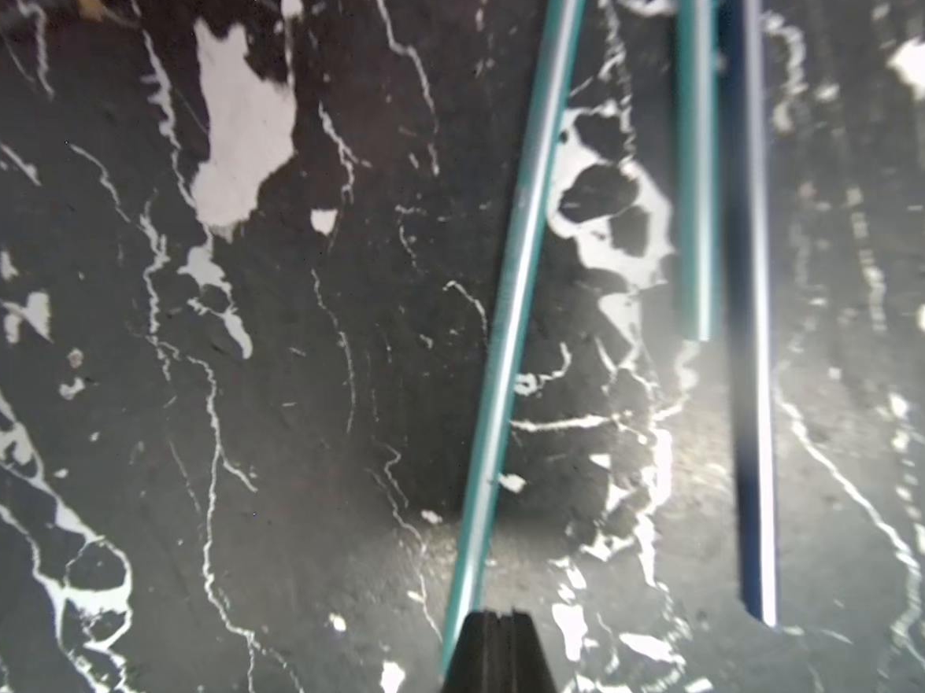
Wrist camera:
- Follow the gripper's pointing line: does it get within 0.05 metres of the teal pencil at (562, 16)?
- No.
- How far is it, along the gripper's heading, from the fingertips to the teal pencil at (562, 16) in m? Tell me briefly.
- I'd say 0.064 metres.
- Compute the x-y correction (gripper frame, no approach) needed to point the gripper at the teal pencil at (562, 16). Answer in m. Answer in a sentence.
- The gripper should go 0.013 metres to the right and 0.095 metres up.
